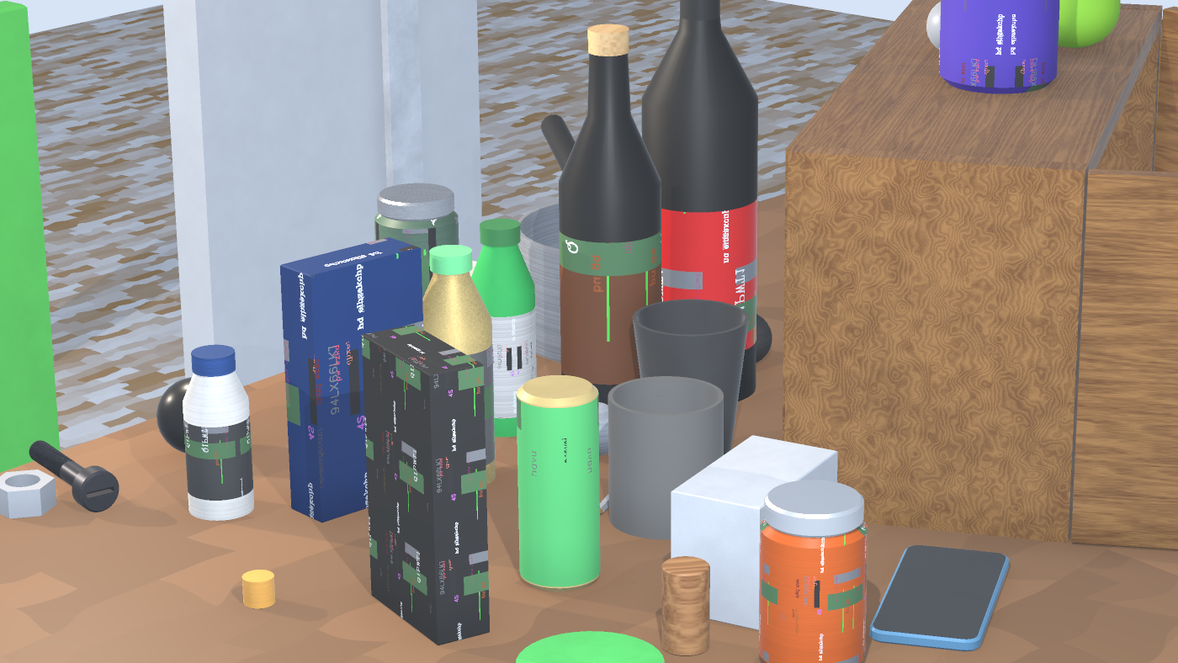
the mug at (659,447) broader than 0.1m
no

